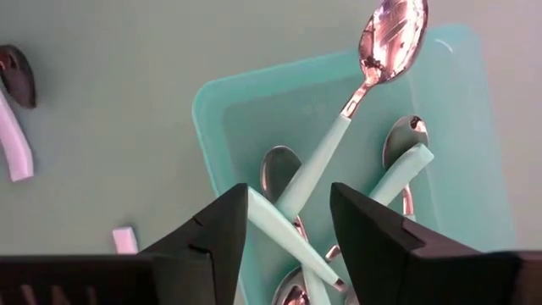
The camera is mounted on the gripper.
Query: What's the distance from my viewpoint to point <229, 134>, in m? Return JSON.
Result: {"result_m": 0.231}
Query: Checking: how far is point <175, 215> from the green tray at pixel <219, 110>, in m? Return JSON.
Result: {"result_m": 0.096}
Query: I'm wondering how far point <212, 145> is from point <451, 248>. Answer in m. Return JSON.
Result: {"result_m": 0.194}
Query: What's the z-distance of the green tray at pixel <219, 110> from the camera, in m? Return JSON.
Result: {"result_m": 0.231}
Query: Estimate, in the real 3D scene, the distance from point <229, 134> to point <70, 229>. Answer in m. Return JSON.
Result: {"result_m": 0.156}
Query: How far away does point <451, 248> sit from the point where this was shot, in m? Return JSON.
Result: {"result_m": 0.061}
